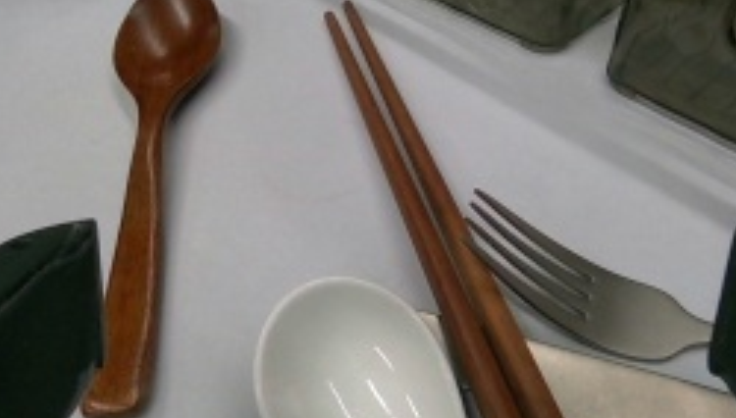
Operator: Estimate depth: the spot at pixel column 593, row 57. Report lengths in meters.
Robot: Along the camera's viewing axis, the spot at pixel column 593, row 57 is 0.236 m out.
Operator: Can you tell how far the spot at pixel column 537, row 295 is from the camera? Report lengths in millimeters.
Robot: In camera coordinates, the spot at pixel column 537, row 295 has a depth of 167 mm.
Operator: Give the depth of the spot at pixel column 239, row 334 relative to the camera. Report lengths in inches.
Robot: Relative to the camera, the spot at pixel column 239, row 334 sits at a depth of 6.6 in.
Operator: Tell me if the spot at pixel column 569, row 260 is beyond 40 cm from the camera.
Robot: no
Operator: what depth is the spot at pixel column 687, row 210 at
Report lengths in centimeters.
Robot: The distance between the lens and the spot at pixel column 687, row 210 is 18.7 cm.
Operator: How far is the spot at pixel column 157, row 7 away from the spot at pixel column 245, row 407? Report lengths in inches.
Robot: As the crow flies, the spot at pixel column 157, row 7 to the spot at pixel column 245, row 407 is 6.3 in.
